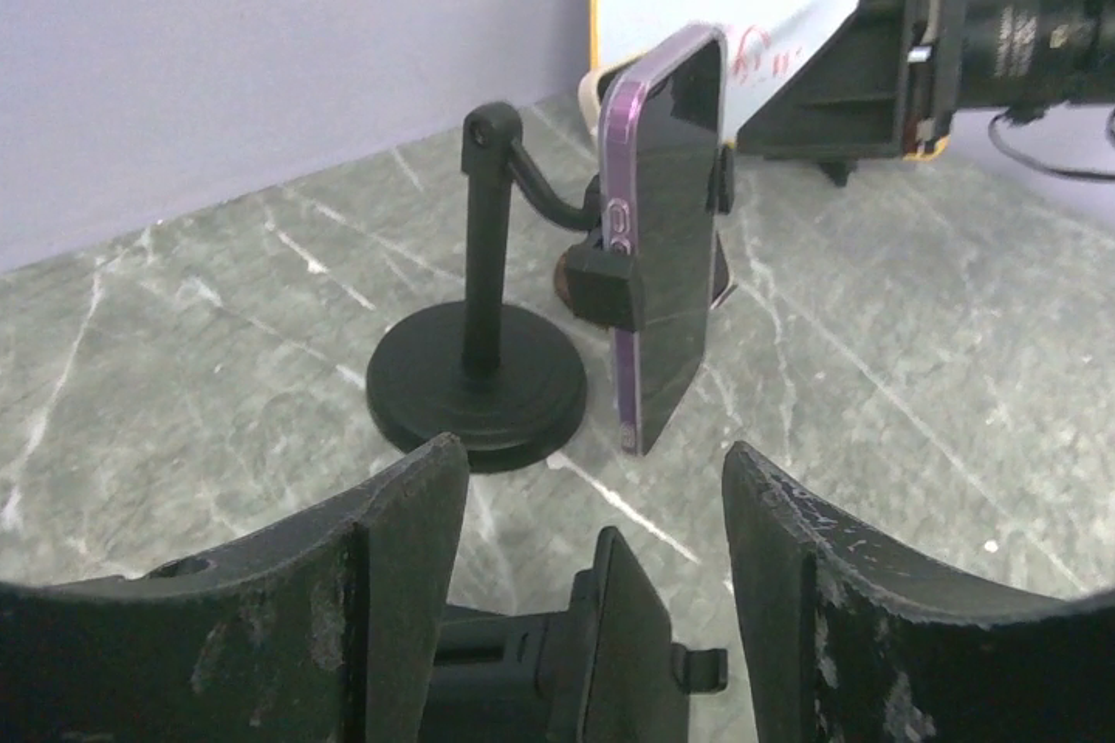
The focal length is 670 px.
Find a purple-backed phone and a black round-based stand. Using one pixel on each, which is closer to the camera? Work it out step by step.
Purple-backed phone: at (662, 112), depth ≈ 18.8 cm
Black round-based stand: at (474, 367), depth ≈ 33.5 cm
Compare the depths: 18.8 < 33.5
Closer to the camera: purple-backed phone
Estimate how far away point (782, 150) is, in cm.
33.3
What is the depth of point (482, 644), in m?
0.205
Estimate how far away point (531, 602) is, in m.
0.278
